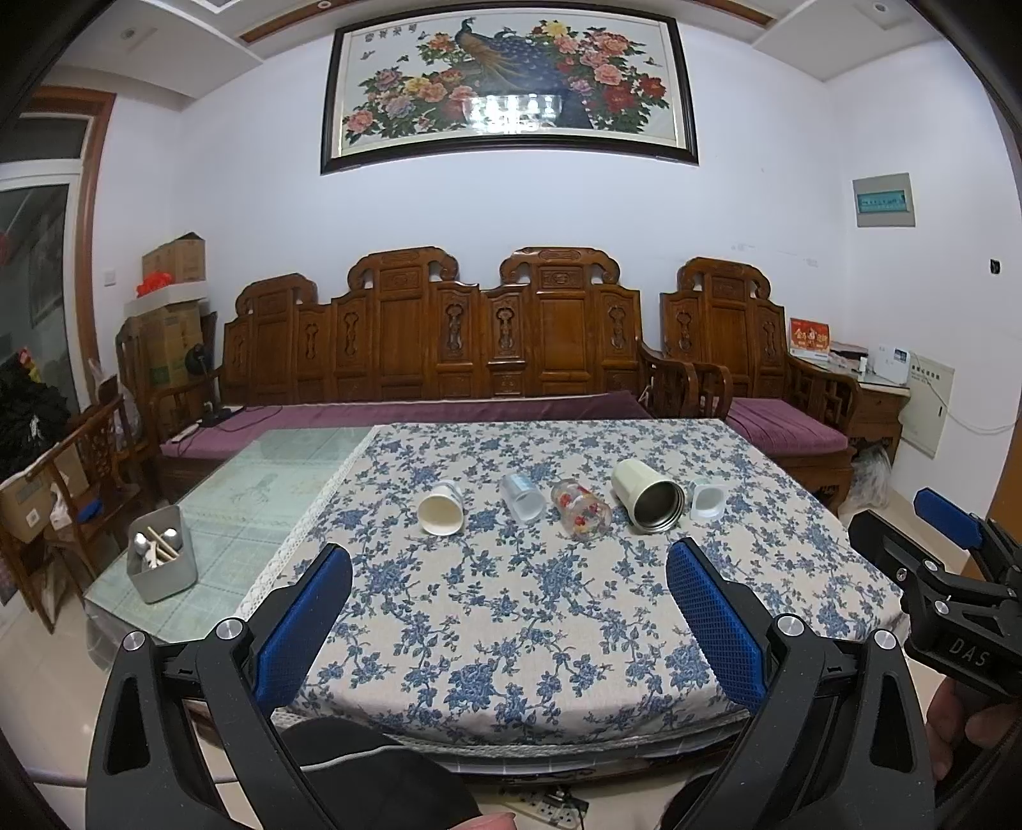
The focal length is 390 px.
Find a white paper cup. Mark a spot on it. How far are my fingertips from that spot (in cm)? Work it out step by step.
Where the fingertips would meet: pixel (509, 536), depth ≈ 13.1 cm
White paper cup: pixel (441, 511), depth ≈ 58.7 cm
Forward = object depth - fingertip depth = 58.7 - 13.1 = 45.6 cm
Right of the fingertips ≈ -10.5 cm
Down from the fingertips ≈ 8.5 cm
Total distance = √(forward² + right² + down²) = √(45.6² + (-10.5)² + 8.5²) = 47.6 cm
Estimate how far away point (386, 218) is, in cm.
155.9
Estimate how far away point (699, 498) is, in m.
0.59
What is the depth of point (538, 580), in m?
0.49
